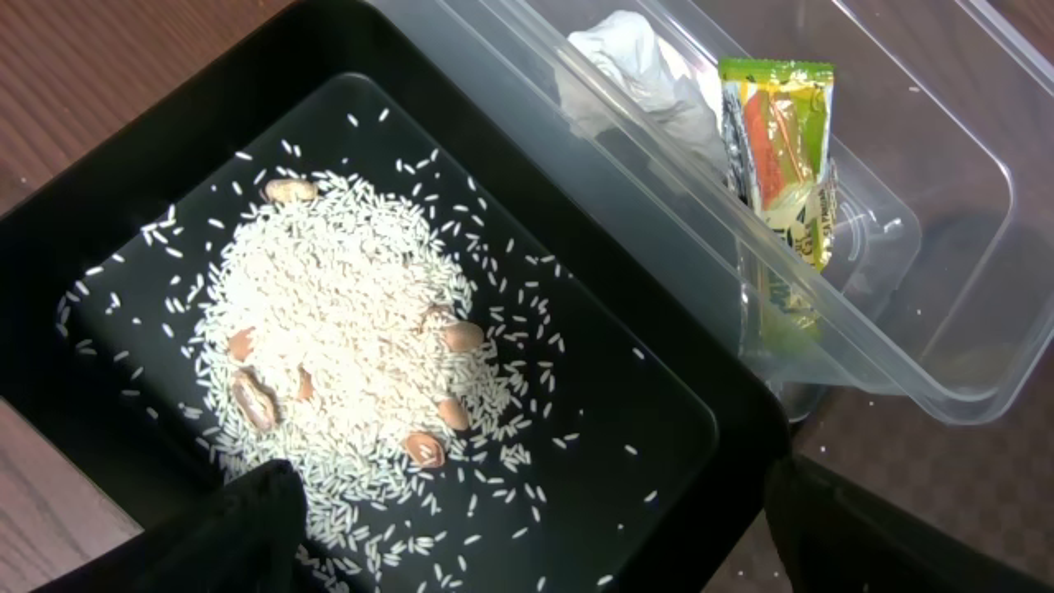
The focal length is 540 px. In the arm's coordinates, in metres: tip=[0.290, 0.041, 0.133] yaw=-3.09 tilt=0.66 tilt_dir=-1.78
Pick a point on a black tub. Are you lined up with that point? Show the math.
Black tub: at (659, 379)
Where the gripper would land, going straight down: (463, 431)
Offset right in the picture ≈ 0.090 m
Offset up in the picture ≈ 0.023 m
Picture right, in the arm's axes = (cos(yaw), sin(yaw)) = (cos(-3.09), sin(-3.09)) = (-0.999, -0.052)
Picture up, in the arm's axes = (-sin(yaw), cos(yaw)) = (0.052, -0.999)
Move = offset right * picture right + offset up * picture up = 0.090 * (-0.999, -0.052) + 0.023 * (0.052, -0.999) = (-0.089, -0.028) m
Goal = tip + move = (0.290, 0.041) + (-0.089, -0.028) = (0.201, 0.013) m
Distance to move = sqrt((-0.089)^2 + (-0.028)^2) = 0.093 m
Lined up (within 0.02 m)? 0.093 >= 0.02, so no
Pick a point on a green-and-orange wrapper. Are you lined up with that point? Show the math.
Green-and-orange wrapper: at (783, 150)
Where the gripper would land, going straight down: (463, 431)
Offset right in the picture ≈ 0.141 m
Offset up in the picture ≈ 0.128 m
Picture right, in the arm's axes = (cos(yaw), sin(yaw)) = (cos(-3.09), sin(-3.09)) = (-0.999, -0.052)
Picture up, in the arm's axes = (-sin(yaw), cos(yaw)) = (0.052, -0.999)
Move = offset right * picture right + offset up * picture up = 0.141 * (-0.999, -0.052) + 0.128 * (0.052, -0.999) = (-0.134, -0.135) m
Goal = tip + move = (0.290, 0.041) + (-0.134, -0.135) = (0.156, -0.094) m
Distance to move = sqrt((-0.134)^2 + (-0.135)^2) = 0.190 m
Lined up (within 0.02 m)? 0.190 >= 0.02, so no
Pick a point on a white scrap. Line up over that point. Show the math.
White scrap: at (634, 74)
Where the gripper would land, going straight down: (463, 431)
Offset right in the picture ≈ 0.066 m
Offset up in the picture ≈ 0.153 m
Picture right, in the arm's axes = (cos(yaw), sin(yaw)) = (cos(-3.09), sin(-3.09)) = (-0.999, -0.052)
Picture up, in the arm's axes = (-sin(yaw), cos(yaw)) = (0.052, -0.999)
Move = offset right * picture right + offset up * picture up = 0.066 * (-0.999, -0.052) + 0.153 * (0.052, -0.999) = (-0.058, -0.156) m
Goal = tip + move = (0.290, 0.041) + (-0.058, -0.156) = (0.232, -0.115) m
Distance to move = sqrt((-0.058)^2 + (-0.156)^2) = 0.166 m
Already lined up (within 0.02 m)? 0.166 >= 0.02, so no
